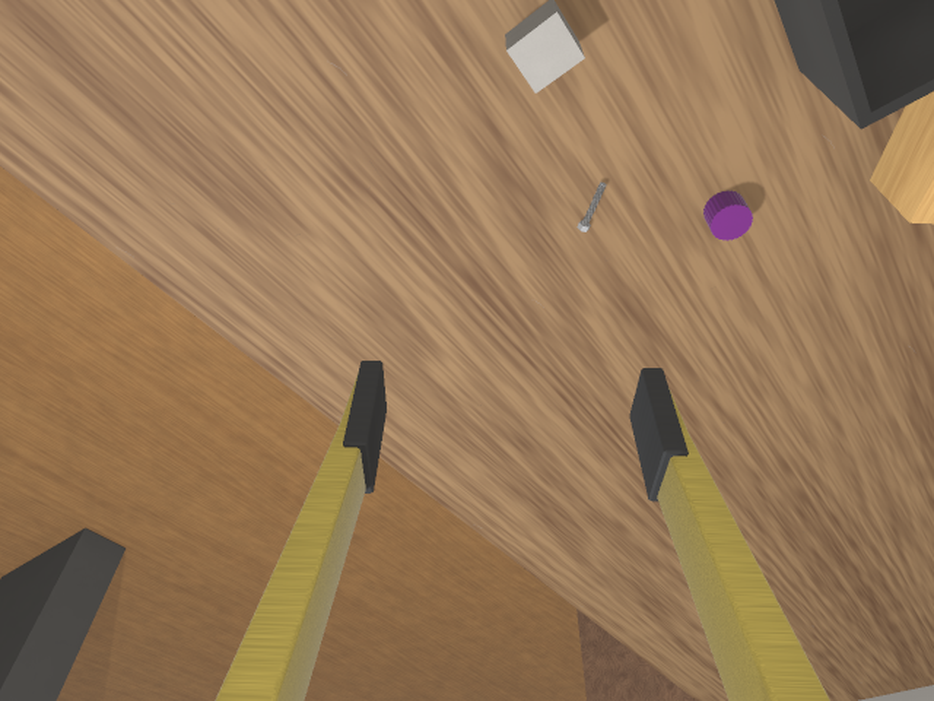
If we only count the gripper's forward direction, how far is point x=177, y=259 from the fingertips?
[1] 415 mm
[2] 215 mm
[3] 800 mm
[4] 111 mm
2
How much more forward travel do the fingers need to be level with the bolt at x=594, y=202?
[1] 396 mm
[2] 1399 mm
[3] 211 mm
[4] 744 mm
3
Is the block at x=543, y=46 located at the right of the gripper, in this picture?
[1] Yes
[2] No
1
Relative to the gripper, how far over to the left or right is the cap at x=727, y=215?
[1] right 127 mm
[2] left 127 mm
1
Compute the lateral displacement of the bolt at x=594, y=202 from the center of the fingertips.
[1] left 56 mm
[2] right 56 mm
2
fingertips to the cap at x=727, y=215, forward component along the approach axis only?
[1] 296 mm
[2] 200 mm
2
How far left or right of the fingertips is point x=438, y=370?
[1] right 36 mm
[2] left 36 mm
2
